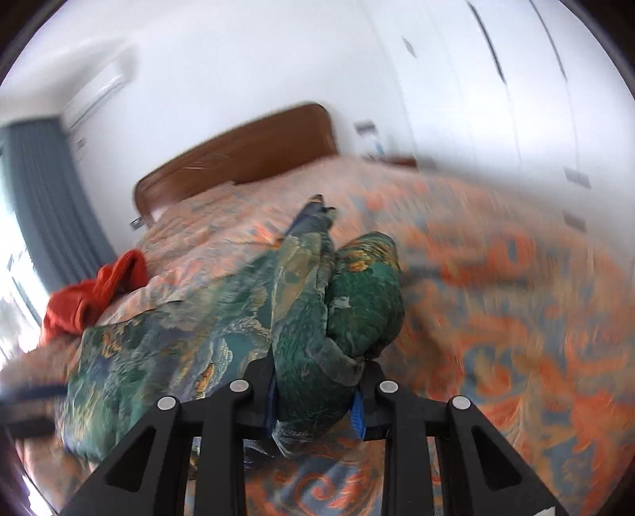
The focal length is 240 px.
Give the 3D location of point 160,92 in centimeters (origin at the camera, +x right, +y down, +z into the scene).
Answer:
(-124.4, -147.3, 128.6)

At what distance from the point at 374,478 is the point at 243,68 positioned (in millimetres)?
2162

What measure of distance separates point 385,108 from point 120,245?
2756mm

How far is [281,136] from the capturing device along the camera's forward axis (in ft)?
5.096

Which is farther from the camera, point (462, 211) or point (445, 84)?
point (445, 84)

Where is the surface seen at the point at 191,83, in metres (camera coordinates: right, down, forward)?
(-0.963, -1.488, 1.313)

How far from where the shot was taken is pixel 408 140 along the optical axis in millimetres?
1737

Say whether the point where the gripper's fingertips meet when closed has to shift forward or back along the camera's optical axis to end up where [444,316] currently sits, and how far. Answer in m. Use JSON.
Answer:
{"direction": "forward", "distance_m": 0.078}

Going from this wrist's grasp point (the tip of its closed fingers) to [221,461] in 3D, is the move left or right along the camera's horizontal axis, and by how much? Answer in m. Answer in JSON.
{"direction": "left", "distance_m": 0.023}

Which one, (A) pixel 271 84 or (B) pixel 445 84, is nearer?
(B) pixel 445 84

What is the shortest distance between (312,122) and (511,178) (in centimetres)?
136.4

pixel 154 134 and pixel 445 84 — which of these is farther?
pixel 154 134

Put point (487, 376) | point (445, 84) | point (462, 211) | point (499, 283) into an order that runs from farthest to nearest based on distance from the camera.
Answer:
point (445, 84) → point (462, 211) → point (499, 283) → point (487, 376)

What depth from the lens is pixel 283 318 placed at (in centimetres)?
9.2

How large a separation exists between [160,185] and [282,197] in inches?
54.54

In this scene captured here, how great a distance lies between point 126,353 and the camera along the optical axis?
0.864ft

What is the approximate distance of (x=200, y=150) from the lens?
60.48 inches

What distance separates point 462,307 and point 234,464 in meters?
0.237

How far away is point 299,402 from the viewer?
0.080m

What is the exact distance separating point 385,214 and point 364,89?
5.707 ft

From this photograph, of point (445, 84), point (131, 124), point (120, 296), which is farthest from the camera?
point (131, 124)

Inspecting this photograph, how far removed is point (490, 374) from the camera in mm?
142

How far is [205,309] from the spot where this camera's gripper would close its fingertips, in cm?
20.0

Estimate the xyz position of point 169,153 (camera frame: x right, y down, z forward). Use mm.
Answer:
(-1178, -977, 1572)

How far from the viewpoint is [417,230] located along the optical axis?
1.135 ft

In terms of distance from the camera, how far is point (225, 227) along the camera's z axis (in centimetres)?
80.4

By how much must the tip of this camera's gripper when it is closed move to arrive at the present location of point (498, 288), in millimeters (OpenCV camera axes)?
(200, -19, 79)
